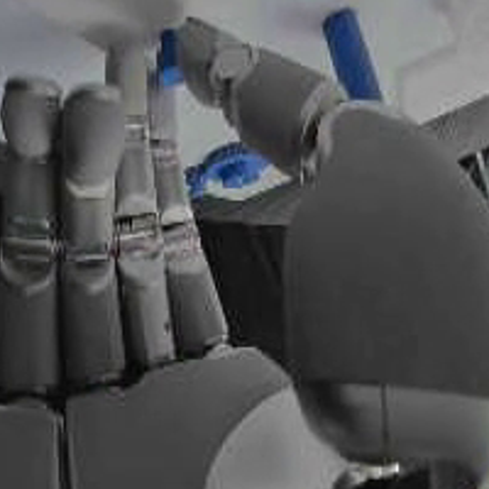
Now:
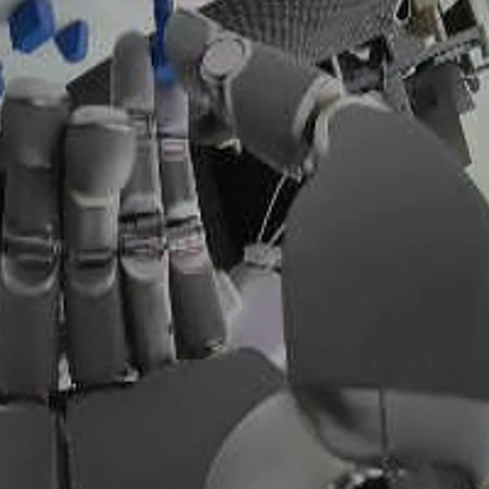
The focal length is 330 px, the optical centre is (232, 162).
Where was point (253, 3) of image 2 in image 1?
[452, 118]
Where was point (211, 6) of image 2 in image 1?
[430, 121]
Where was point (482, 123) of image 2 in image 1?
out of view
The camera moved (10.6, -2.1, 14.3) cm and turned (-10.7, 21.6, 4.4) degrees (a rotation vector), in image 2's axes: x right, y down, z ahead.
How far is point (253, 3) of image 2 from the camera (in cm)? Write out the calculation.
Same point in image 1: (452, 118)
Lens distortion: too large to triangulate
Depth by eye ≈ 28.9 cm
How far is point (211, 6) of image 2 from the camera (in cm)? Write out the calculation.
Same point in image 1: (430, 121)
Lens distortion: too large to triangulate
Depth by eye ≈ 26.1 cm
